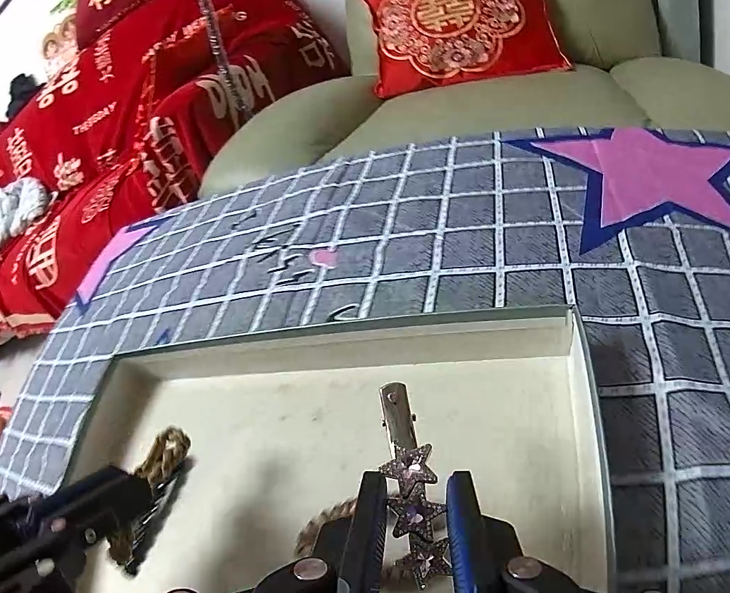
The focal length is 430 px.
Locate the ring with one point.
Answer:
[326, 517]

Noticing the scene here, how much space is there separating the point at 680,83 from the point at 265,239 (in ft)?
2.219

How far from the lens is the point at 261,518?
0.595ft

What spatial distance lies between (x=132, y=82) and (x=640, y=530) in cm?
179.5

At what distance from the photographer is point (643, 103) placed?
21.04 inches

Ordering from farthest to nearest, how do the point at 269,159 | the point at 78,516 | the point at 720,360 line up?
the point at 269,159
the point at 720,360
the point at 78,516

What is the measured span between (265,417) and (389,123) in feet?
2.135

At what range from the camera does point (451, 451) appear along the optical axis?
0.177 metres

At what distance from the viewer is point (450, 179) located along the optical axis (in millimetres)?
331

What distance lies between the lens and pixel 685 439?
0.141 meters

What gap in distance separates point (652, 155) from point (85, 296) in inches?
23.50

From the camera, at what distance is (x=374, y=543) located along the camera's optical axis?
0.076 metres

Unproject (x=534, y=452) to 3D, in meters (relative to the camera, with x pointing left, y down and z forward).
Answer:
(-0.071, 0.064, 0.164)

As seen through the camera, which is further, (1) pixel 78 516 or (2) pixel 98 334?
(2) pixel 98 334

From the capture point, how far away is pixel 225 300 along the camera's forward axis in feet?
1.037

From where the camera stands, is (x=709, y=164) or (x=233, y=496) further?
(x=709, y=164)

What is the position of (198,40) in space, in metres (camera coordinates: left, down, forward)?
(0.423, -0.654, 0.889)

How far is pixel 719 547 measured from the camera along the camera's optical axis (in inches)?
4.10
